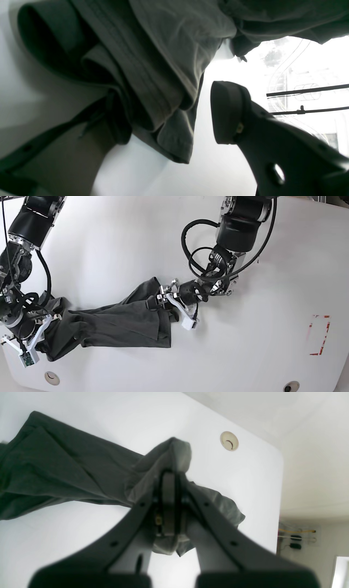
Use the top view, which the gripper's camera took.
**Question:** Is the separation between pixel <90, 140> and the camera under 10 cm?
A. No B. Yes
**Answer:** B

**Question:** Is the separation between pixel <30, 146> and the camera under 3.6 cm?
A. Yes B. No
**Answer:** B

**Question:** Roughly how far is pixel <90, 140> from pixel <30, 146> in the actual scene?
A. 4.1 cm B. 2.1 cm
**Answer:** B

